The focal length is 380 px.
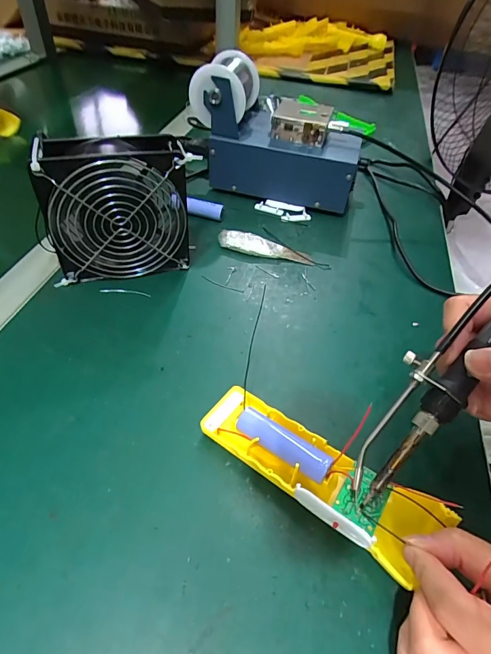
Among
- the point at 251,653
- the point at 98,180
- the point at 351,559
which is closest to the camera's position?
the point at 251,653

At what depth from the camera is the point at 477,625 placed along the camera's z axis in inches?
6.16

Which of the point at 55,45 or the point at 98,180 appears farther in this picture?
the point at 55,45

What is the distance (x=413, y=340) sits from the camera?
349 millimetres

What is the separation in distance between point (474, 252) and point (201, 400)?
0.750 m

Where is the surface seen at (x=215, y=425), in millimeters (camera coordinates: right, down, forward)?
(-21, 69, 271)

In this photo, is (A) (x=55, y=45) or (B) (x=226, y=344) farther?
(A) (x=55, y=45)

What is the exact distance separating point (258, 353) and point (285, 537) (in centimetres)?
14.6

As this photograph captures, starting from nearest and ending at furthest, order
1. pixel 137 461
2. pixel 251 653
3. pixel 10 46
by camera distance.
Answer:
pixel 251 653, pixel 137 461, pixel 10 46

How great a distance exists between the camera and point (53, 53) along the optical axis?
0.882m

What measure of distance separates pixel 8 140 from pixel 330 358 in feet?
1.895

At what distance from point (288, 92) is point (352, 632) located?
3.201 feet

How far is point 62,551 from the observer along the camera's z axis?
22.4 centimetres

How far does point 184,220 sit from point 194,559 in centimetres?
27.2

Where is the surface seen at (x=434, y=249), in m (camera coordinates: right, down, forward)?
(0.219, -0.089, 0.443)

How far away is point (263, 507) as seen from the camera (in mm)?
248

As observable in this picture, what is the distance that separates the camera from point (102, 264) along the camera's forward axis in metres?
0.362

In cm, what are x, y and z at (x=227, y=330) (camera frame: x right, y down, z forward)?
(-1.6, 0.3, 34.9)

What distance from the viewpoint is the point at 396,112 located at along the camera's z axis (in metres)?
0.787

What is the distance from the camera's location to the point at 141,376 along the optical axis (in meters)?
0.310

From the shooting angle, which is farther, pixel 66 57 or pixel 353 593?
pixel 66 57

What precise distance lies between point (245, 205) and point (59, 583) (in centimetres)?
41.8

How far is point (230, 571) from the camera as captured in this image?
0.223 metres
